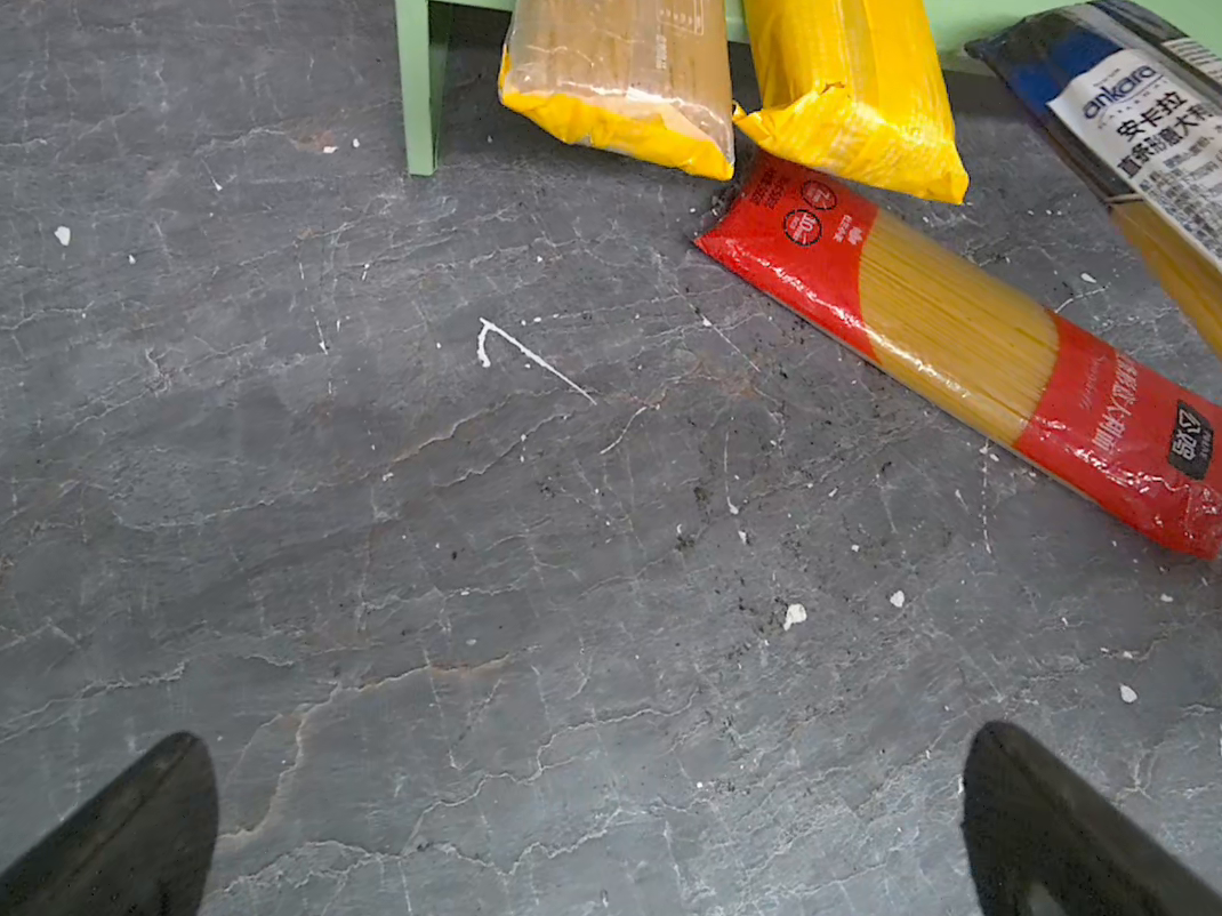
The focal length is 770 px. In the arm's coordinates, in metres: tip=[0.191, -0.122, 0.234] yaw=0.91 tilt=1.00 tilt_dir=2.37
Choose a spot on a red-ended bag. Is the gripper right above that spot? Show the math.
Red-ended bag: at (1017, 369)
Going straight down, the gripper lands at: (488, 814)
Gap right in the picture: about 0.253 m
Gap up in the picture: about 0.179 m
Picture right, in the arm's axes = (cos(yaw), sin(yaw)) = (cos(0.91), sin(0.91)) = (0.614, 0.790)
Picture up, in the arm's axes = (-sin(yaw), cos(yaw)) = (-0.790, 0.614)
Move = gap right * picture right + gap up * picture up = 0.253 * (0.614, 0.790) + 0.179 * (-0.790, 0.614) = (0.014, 0.310) m
New position = tip + move = (0.191, -0.122) + (0.014, 0.310) = (0.205, 0.188) m
Length of the move = sqrt(0.014^2 + 0.310^2) = 0.310 m
Lined up (within 0.02 m)? 0.310 >= 0.02, so no
